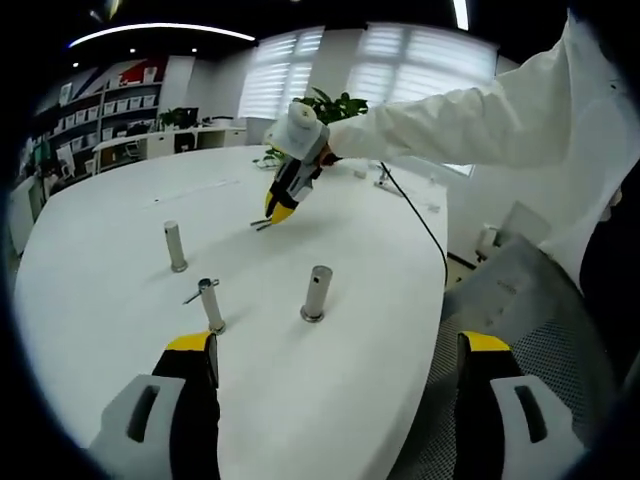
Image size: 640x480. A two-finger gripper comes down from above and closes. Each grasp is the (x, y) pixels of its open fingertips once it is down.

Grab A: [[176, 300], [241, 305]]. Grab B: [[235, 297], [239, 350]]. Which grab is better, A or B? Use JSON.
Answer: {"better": "A", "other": "slips"}

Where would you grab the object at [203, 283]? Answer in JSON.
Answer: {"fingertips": [[205, 319], [223, 293]]}

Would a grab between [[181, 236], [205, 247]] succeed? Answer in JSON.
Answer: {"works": false, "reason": "slips"}

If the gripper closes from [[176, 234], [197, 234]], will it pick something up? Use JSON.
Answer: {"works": false, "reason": "misses"}

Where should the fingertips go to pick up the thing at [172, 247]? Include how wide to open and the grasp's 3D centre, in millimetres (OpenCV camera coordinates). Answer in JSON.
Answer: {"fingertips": [[160, 249], [189, 242]], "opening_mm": 42, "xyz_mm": [-199, 2, 211]}

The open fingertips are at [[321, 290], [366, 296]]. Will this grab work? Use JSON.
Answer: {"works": false, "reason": "finger_hits_object"}

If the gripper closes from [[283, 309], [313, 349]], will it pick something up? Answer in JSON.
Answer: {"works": false, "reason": "misses"}

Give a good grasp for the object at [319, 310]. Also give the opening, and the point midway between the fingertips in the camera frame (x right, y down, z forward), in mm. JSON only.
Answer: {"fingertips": [[300, 297], [334, 292]], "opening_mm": 38, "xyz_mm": [-16, 51, 209]}

